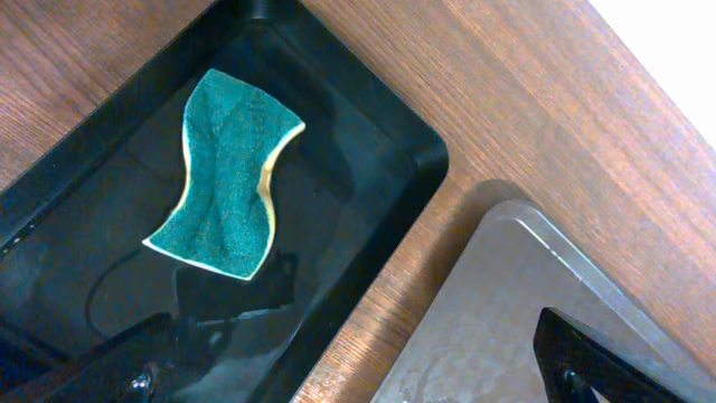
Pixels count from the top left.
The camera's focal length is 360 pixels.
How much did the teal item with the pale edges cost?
Can't tell from the photo
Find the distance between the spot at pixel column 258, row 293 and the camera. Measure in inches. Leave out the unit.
9.8
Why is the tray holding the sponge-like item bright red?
The tray holding the sponge-like item is black, not bright red.
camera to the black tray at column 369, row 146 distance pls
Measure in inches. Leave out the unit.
11.3
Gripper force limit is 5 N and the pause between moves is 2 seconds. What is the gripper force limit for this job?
5 N
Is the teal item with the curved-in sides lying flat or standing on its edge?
Lying flat
